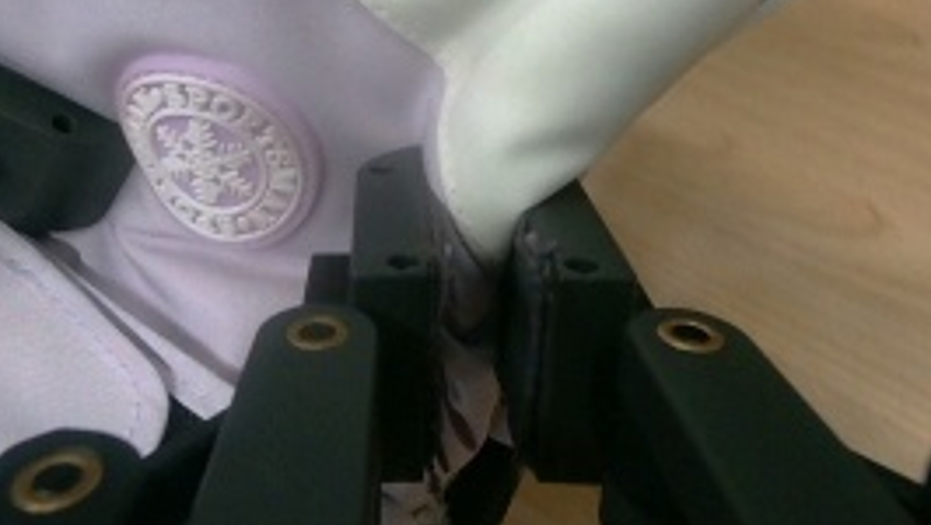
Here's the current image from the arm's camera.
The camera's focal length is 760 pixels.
**Give me the width of the round embossed badge, please. Give it in mm. No need to be exact.**
26

**What depth does the camera see the round embossed badge at? Give it in mm. No need to be exact.**
87

